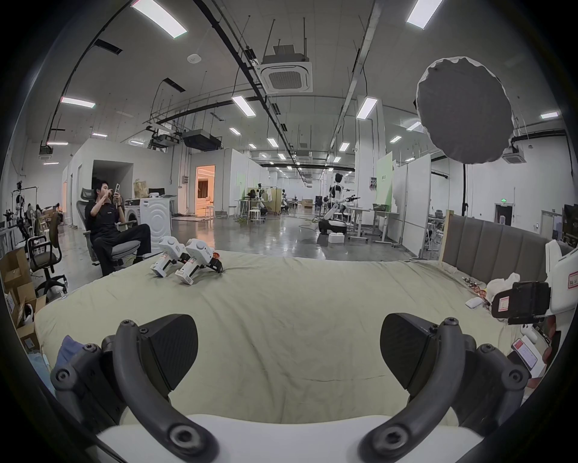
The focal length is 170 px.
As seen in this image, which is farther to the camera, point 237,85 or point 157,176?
point 157,176

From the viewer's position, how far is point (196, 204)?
260.49 inches

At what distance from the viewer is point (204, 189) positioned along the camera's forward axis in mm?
6814

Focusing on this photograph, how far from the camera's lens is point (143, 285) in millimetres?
515

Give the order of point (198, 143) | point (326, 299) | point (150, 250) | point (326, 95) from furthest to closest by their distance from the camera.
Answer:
point (198, 143), point (326, 95), point (150, 250), point (326, 299)

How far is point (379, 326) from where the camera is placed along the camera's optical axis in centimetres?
41.8

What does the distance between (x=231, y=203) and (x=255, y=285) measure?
6.511m

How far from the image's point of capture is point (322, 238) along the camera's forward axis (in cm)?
384.8

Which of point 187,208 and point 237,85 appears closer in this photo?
point 237,85

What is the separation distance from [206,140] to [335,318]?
7.277m

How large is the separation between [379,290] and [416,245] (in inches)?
100.36

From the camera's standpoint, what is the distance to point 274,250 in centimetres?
291.7

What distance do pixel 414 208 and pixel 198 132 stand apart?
7.027m

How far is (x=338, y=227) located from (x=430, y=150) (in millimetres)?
6472

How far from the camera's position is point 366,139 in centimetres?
517.8

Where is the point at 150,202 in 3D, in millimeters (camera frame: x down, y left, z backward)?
(-403, 1933, -1834)

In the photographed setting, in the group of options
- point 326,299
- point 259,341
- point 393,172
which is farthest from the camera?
point 393,172

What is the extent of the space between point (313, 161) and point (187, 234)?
6025 mm

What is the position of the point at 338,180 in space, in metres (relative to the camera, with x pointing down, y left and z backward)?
(-1.272, -1.230, -4.022)

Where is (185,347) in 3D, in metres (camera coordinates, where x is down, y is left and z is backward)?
(0.061, 0.055, -0.066)

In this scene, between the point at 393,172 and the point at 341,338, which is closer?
the point at 341,338

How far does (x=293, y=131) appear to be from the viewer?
700.2cm

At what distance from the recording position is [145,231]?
4.492 feet
